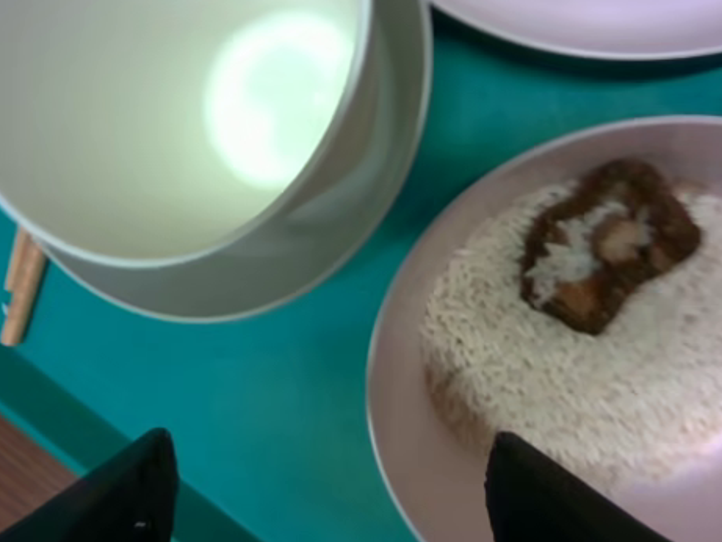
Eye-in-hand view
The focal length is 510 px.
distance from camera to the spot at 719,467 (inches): 5.9
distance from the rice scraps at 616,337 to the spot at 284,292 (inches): 3.8
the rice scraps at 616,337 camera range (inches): 5.8
